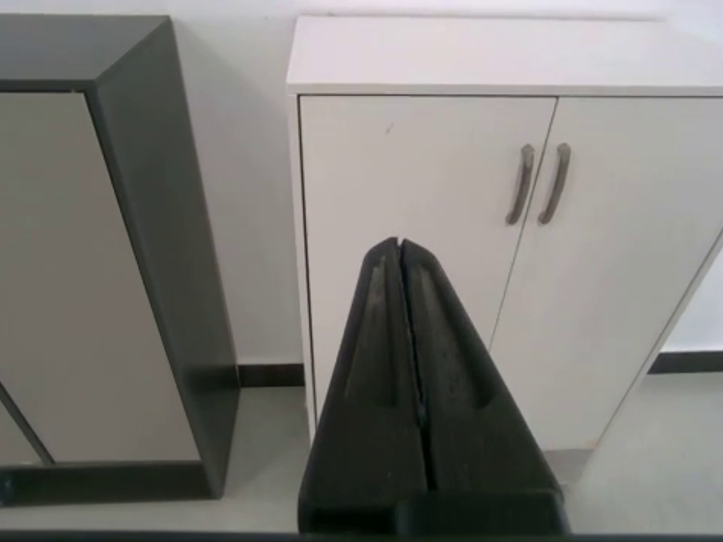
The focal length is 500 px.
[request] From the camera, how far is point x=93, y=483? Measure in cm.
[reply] about 90.5cm
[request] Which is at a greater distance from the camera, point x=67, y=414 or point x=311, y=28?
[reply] point x=67, y=414
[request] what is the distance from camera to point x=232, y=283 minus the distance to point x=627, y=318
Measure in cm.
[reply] about 27.8cm
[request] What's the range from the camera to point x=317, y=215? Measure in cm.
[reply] about 53.7cm
